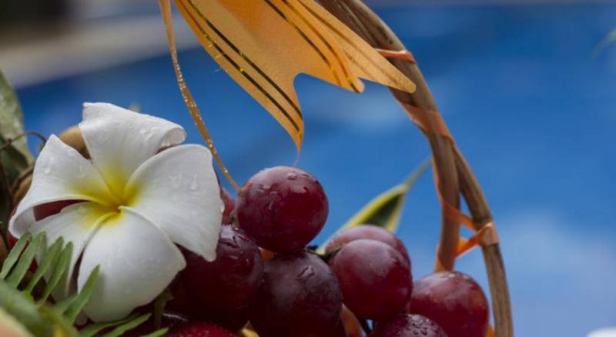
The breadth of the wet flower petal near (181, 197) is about 2 centimeters.
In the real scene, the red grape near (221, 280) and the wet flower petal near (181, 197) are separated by 3 centimeters, point to point.
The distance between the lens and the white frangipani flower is 35 centimeters.
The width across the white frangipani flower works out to 6 centimeters.
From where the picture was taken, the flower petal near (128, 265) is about 33 centimeters away.
